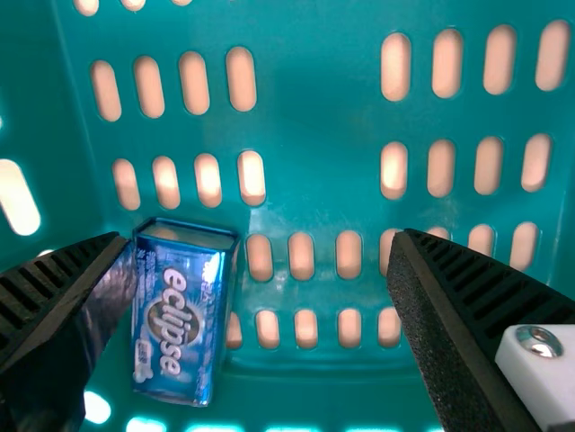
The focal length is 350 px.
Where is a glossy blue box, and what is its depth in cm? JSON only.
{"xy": [184, 260], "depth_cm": 13.5}
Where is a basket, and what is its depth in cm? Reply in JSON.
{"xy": [320, 126], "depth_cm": 13.3}
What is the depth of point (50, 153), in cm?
12.6
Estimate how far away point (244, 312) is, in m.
0.16
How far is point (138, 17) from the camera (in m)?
0.12
